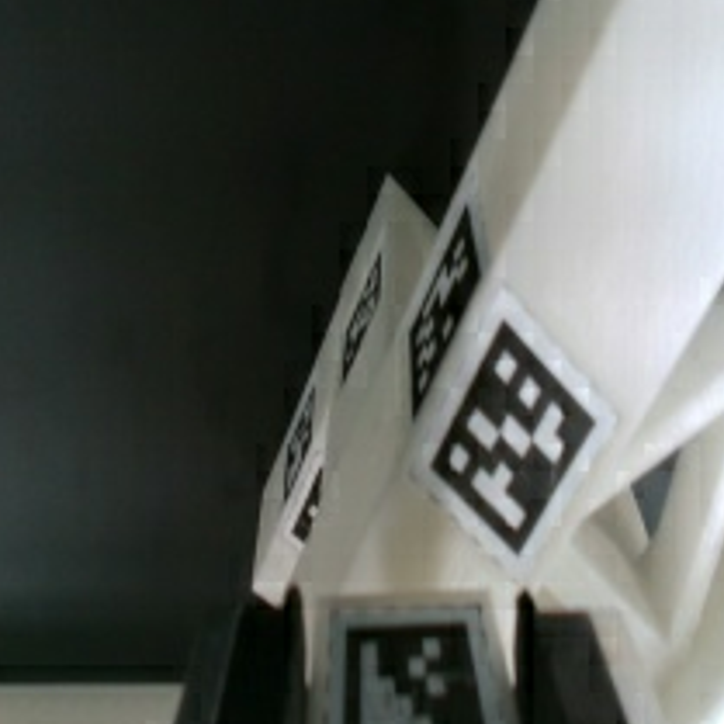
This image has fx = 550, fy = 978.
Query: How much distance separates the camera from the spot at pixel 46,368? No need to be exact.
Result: 9 inches
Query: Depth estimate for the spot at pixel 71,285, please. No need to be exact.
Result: 8 inches
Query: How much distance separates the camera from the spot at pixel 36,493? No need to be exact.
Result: 10 inches
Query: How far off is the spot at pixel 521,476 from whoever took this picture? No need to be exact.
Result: 4 inches
